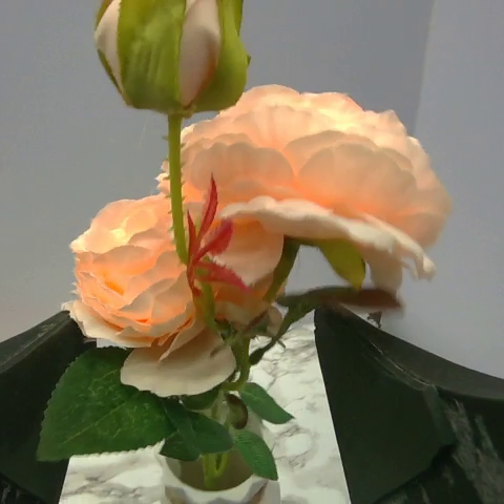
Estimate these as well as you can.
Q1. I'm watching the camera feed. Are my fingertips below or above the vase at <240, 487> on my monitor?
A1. The fingertips appear above the vase at <240, 487> in the 2D image.

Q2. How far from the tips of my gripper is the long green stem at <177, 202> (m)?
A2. It measures 0.065 meters.

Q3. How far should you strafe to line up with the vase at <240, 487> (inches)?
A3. Roughly 0.6 inches right for the vase at <240, 487>.

